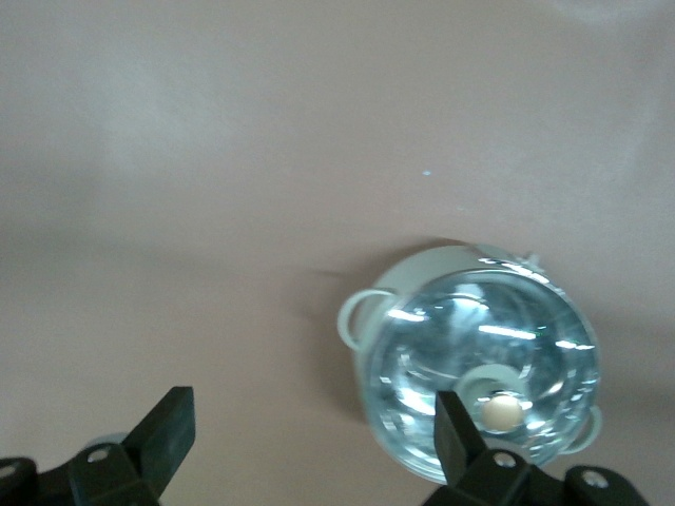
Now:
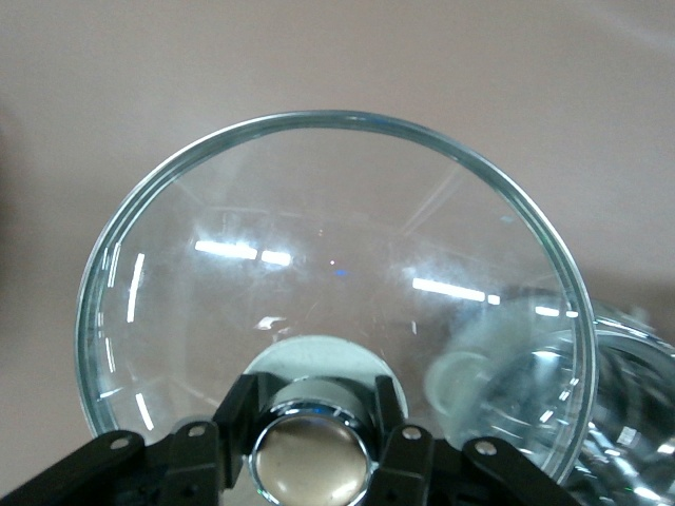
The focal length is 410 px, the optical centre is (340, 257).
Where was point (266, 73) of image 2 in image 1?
[195, 15]
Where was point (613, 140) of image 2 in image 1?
[525, 103]
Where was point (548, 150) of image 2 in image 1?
[468, 109]
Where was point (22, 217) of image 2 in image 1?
out of view
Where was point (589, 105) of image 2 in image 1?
[505, 68]
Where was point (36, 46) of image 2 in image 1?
out of view
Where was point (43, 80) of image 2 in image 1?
out of view
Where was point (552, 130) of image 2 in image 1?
[471, 89]
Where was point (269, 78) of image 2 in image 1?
[198, 21]
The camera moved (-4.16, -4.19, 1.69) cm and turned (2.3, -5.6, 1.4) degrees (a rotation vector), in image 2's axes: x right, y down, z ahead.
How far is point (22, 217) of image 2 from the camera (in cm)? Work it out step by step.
Same point in image 1: out of view, so can't triangulate
Depth ≈ 54.3 cm
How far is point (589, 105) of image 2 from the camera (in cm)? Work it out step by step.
Same point in image 1: (505, 68)
Lens distortion: small
Corrected for the turn = (505, 68) rotated by (-2.3, 5.6, -1.4) degrees = (545, 75)
Disparity in x = 545 − 589 = -44 px
Pixels from centre = 545 − 340 = 205 px
Depth = (focal length × move right − pixels from centre × move ahead) / disparity = (410 × (-4.16) − 205 × 1.69) / (-44) = (-1705.6 − 346.45) / (-44) = -2052.05 / (-44) = 46.6 cm
